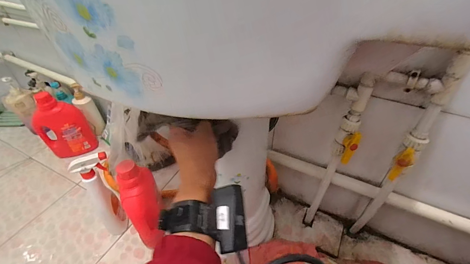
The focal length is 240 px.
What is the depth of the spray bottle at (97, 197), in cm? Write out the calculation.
Opposite edges: (87, 155), (113, 235)
Physical size ~ 23.5 cm
Apparent size = sqrt((113 - 87)**2 + (235 - 155)**2) = 84 px
Distance from the camera = focal length * physical size / apparent size = 240 * 23.5 / 84 = 67.1 cm
